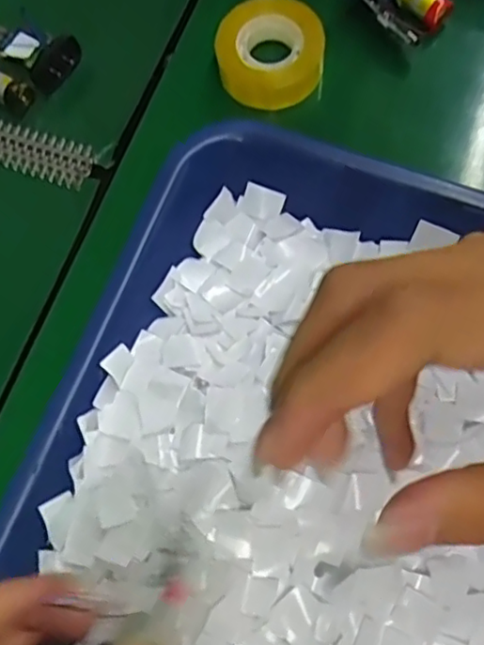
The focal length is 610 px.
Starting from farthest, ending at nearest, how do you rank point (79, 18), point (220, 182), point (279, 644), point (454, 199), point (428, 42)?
point (79, 18) → point (428, 42) → point (220, 182) → point (454, 199) → point (279, 644)

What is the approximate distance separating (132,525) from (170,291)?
10.8 cm

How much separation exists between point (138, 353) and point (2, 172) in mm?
141

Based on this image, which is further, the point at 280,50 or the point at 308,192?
the point at 280,50

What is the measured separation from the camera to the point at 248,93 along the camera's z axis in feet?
1.108

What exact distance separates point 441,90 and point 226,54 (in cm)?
12.2

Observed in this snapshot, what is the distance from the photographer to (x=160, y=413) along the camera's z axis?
267mm

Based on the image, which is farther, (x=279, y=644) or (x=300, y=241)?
(x=300, y=241)

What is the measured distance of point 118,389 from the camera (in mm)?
275

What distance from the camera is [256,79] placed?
334 mm

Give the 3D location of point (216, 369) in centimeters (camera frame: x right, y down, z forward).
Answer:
(-1.1, 2.1, 27.4)

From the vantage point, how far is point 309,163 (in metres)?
0.297

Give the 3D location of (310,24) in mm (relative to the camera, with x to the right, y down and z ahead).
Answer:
(37, -158, 332)

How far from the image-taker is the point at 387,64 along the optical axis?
348mm

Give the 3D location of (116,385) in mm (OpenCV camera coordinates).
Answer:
(-56, 28, 274)

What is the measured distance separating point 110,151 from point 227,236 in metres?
0.086

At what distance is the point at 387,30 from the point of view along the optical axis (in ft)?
1.101

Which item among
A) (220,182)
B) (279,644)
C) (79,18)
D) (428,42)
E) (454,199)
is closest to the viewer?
(279,644)

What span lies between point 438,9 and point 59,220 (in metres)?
0.235

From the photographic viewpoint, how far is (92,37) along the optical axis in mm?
458

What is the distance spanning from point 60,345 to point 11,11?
10.96 inches

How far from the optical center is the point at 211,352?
0.278 m

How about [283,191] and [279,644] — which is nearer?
[279,644]
